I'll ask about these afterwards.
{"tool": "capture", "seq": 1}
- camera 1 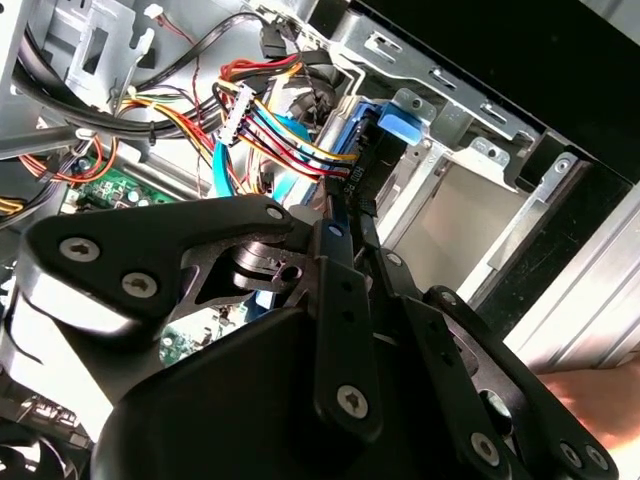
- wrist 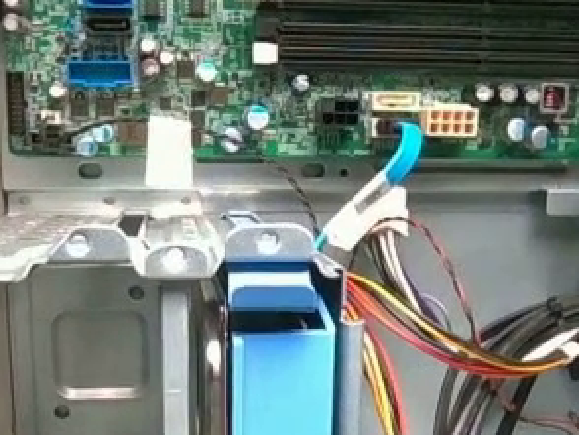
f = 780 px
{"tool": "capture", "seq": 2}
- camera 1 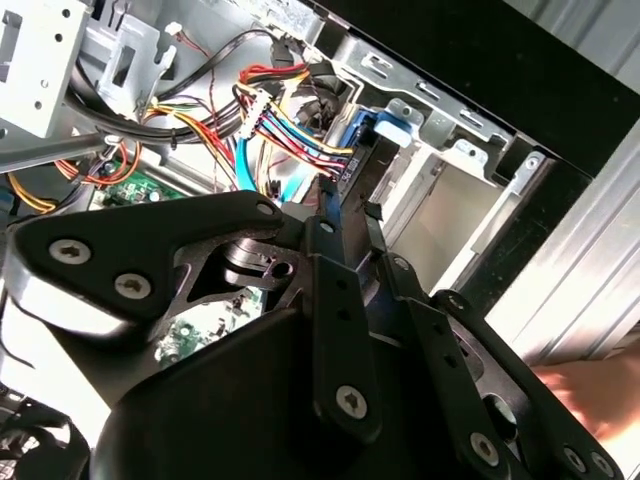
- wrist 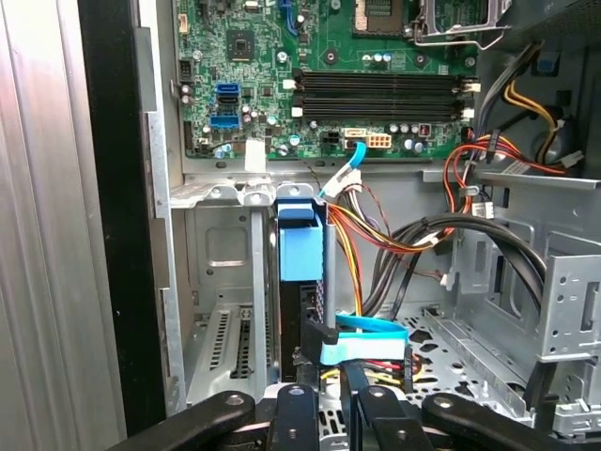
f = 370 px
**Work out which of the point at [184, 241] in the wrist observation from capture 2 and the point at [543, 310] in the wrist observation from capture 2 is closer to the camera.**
point at [543, 310] in the wrist observation from capture 2

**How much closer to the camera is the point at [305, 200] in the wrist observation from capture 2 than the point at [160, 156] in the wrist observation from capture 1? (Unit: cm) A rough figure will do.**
5

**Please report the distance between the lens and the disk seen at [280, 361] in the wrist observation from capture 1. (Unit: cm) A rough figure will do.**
15

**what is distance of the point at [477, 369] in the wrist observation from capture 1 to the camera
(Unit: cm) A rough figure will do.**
26

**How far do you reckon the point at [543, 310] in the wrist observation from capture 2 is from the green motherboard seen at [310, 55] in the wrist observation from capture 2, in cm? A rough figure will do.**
24

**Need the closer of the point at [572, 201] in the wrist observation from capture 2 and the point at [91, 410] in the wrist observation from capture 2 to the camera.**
point at [572, 201] in the wrist observation from capture 2

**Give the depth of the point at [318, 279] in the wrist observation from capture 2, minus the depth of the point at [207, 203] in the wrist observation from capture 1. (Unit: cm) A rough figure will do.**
-11

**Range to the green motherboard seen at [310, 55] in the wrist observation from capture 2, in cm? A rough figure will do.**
30

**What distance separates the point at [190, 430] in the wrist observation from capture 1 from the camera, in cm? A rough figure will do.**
16

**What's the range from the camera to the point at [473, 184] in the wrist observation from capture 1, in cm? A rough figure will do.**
31

